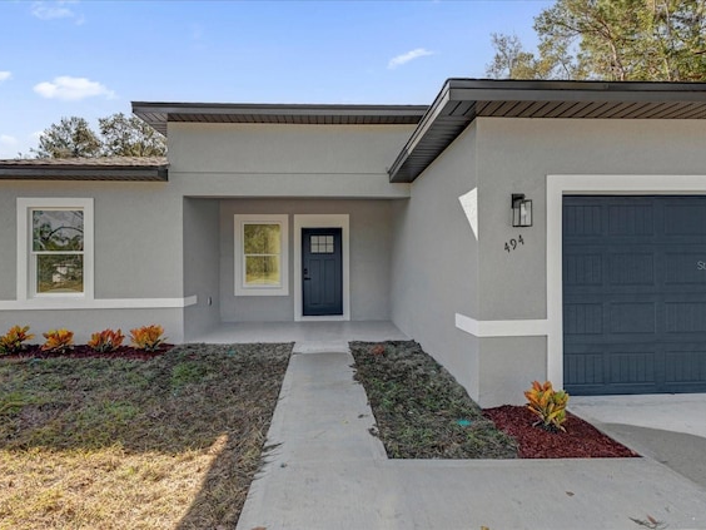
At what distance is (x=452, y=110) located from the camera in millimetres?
4022

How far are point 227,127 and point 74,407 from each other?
4.95m

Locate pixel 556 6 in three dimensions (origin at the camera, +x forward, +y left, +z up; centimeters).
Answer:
(1636, -812, 1032)

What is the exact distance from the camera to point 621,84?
3751 mm

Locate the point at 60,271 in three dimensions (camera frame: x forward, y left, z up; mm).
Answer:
(6958, 5127, -110)

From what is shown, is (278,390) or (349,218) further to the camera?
(349,218)

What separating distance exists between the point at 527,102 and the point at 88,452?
4.91 meters

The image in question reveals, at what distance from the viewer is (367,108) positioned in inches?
274

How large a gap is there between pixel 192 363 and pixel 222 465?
10.0 feet

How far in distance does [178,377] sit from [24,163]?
15.0ft

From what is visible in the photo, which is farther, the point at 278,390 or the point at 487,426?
the point at 278,390

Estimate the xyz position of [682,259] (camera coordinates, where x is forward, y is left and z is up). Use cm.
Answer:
(453, -362, 5)

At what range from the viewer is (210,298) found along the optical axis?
27.3ft

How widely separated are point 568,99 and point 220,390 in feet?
15.6

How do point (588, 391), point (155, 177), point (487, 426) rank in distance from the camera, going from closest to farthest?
point (487, 426), point (588, 391), point (155, 177)

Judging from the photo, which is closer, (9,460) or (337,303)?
(9,460)

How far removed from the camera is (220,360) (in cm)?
600

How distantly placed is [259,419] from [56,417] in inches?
80.3

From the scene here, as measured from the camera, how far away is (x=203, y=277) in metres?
7.93

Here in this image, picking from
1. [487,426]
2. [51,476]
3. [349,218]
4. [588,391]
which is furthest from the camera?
[349,218]

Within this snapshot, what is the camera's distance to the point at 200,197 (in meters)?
7.19

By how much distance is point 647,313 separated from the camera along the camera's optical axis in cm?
448

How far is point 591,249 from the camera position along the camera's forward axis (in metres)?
4.42
